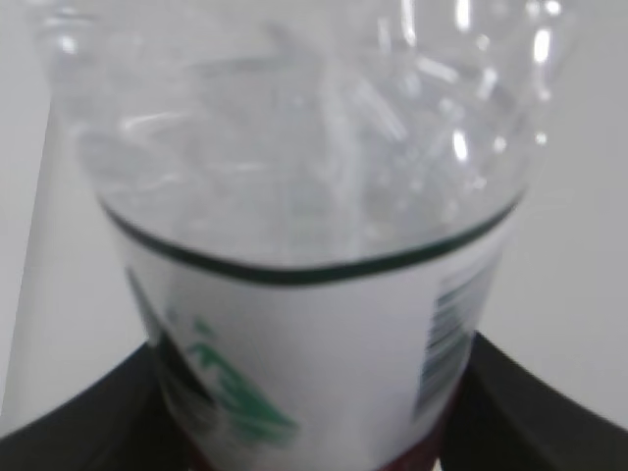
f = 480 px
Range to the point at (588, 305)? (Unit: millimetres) 352
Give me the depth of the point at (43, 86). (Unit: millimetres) 524
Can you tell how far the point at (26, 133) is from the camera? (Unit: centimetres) 48.0
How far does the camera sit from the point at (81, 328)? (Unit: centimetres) 42.1
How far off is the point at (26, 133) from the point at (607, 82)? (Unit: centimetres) 52.8
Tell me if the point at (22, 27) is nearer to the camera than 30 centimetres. nope
